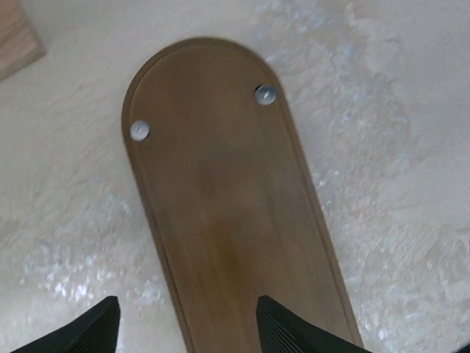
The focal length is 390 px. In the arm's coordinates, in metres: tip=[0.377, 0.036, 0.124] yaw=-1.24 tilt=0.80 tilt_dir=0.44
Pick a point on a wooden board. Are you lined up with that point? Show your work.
Wooden board: pixel (239, 229)
Spot straight below the gripper: (205, 274)
Error right in the image ≈ 0.020 m
Error up in the image ≈ 0.027 m
Image right, in the arm's axes = (cos(yaw), sin(yaw)) = (cos(-1.24), sin(-1.24)) = (0.325, -0.946)
Image up, in the arm's axes = (-sin(yaw), cos(yaw)) = (0.946, 0.325)
Move = error right × image right + error up × image up = 0.020 × (0.325, -0.946) + 0.027 × (0.946, 0.325) = (0.032, -0.010) m
New position = tip + move = (0.377, 0.036) + (0.032, -0.010) = (0.409, 0.026) m
Distance to move = √(0.032² + (-0.010)²) = 0.034 m
Lined up (within 0.02 m)? 0.034 ≥ 0.02, so no
